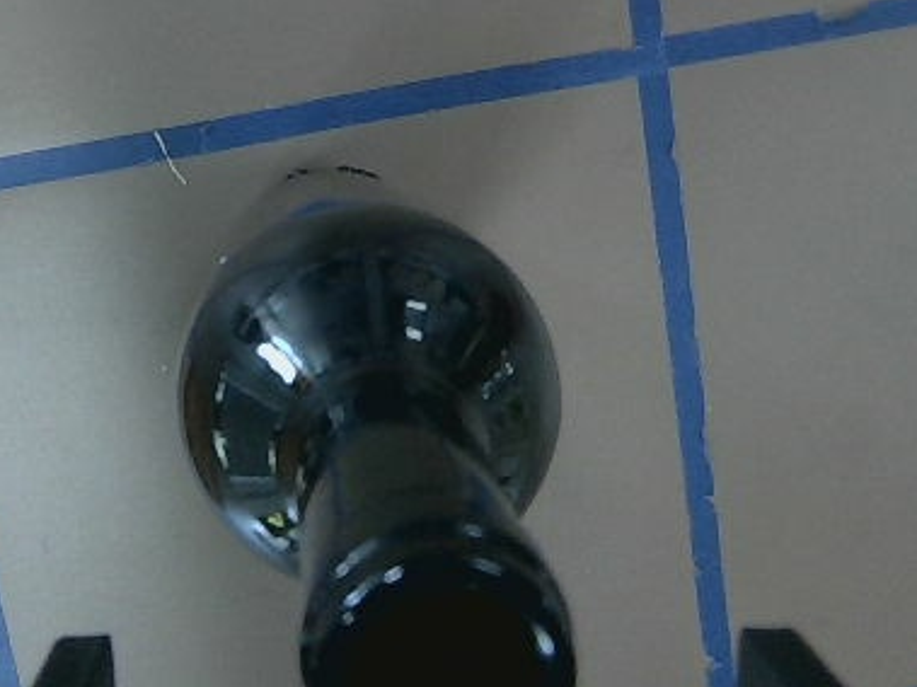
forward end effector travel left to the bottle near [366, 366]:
2.8 centimeters.
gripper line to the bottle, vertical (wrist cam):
Up: 3.8 centimeters.
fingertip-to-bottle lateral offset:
Left: 0.7 centimeters.
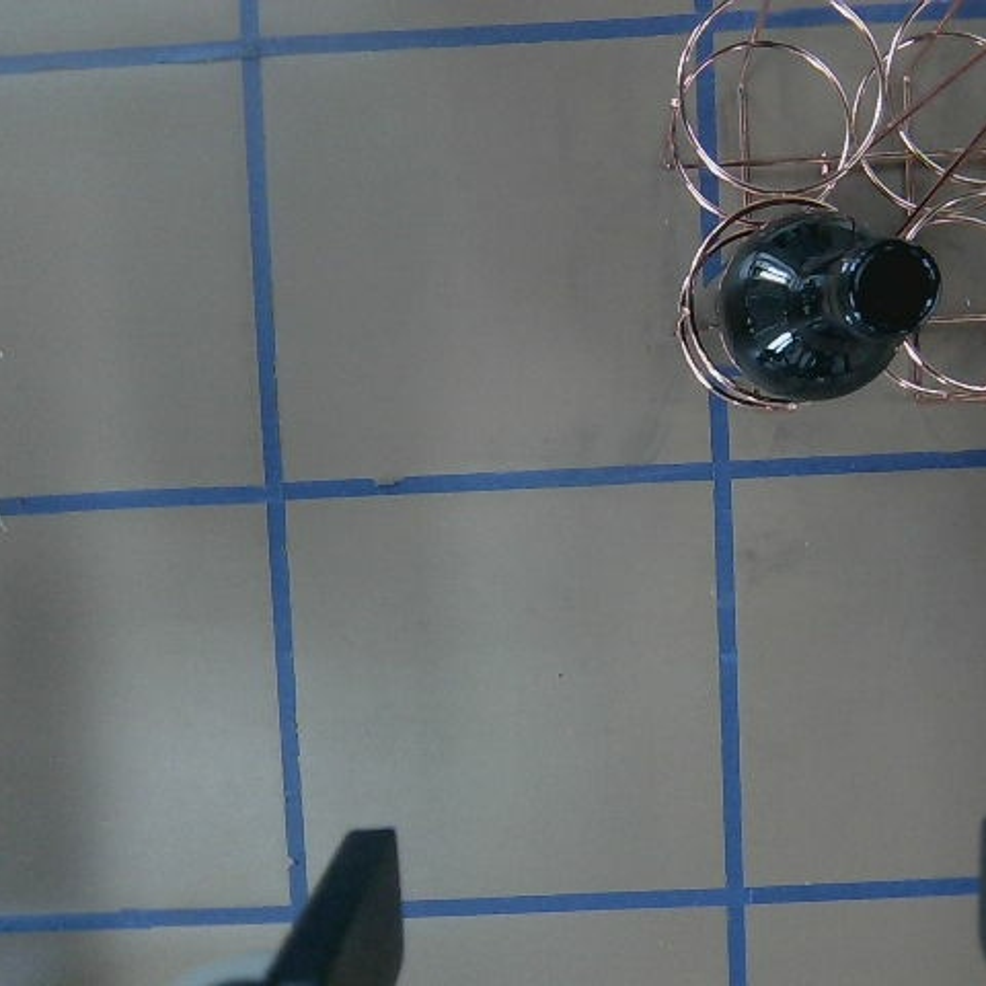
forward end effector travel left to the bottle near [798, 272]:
18.8 centimeters.
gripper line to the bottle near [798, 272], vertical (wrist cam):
Up: 11.5 centimeters.
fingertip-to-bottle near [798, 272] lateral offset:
Right: 5.3 centimeters.
